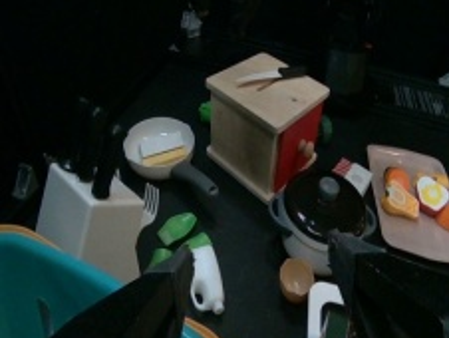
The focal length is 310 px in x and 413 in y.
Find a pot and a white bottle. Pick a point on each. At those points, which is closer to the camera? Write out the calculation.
Pot: at (312, 203), depth ~ 39.3 cm
White bottle: at (207, 293), depth ~ 35.5 cm
Compare the depths: 35.5 < 39.3
Closer to the camera: white bottle
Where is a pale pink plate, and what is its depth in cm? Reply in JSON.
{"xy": [422, 237], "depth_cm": 46.6}
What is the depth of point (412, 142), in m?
0.625
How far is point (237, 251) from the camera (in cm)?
41.9
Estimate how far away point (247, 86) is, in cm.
47.1
